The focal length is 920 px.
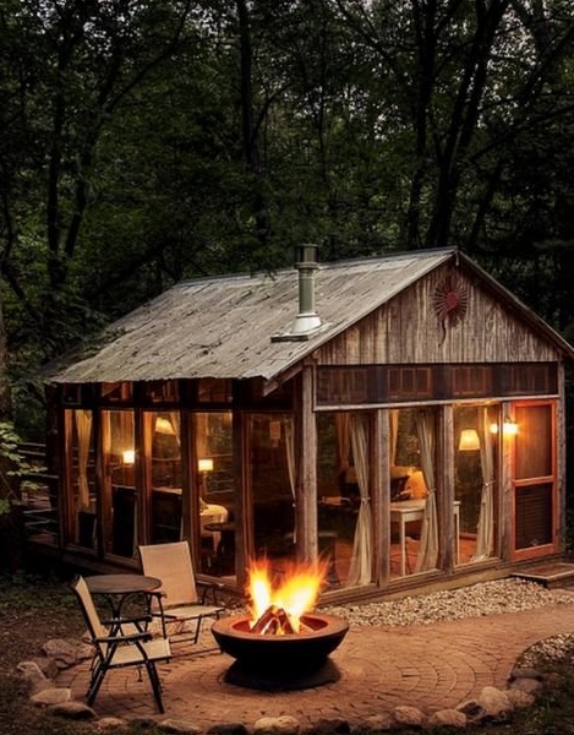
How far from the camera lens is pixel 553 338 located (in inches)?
511

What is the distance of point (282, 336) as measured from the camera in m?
10.3

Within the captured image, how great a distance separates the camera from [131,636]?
24.1ft

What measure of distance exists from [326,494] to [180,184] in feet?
24.1

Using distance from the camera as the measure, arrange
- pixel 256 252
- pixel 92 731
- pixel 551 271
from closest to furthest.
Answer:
1. pixel 92 731
2. pixel 256 252
3. pixel 551 271

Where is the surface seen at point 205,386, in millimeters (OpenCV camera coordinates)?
(-1000, 232, 11191)

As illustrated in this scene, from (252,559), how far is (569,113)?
433 inches

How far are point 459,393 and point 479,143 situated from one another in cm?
706

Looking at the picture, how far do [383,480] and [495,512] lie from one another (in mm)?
2269

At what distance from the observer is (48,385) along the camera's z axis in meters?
13.3

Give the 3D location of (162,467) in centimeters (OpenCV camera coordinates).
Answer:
(-164, 131, 1200)

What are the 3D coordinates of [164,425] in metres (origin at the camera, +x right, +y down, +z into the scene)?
(-1.57, 0.75, 11.78)

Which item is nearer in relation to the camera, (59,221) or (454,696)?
(454,696)

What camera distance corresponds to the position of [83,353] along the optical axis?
1342 centimetres

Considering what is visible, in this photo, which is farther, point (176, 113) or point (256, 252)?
point (176, 113)

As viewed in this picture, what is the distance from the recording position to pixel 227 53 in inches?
767

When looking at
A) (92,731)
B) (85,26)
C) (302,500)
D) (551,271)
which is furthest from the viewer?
(551,271)

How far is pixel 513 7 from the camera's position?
59.4 feet

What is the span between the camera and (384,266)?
39.3ft

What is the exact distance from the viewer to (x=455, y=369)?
1185cm

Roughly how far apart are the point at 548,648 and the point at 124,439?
627 centimetres

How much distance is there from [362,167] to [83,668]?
44.9 feet

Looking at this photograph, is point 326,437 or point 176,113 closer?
point 326,437
